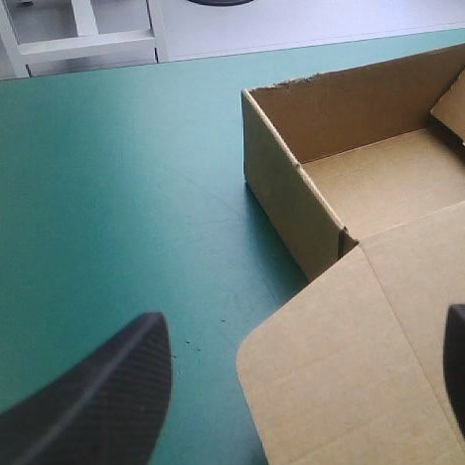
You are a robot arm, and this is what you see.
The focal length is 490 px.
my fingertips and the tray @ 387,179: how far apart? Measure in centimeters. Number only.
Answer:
39.7
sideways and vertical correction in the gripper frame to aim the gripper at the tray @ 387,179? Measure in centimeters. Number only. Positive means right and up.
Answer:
(8.8, -7.3)
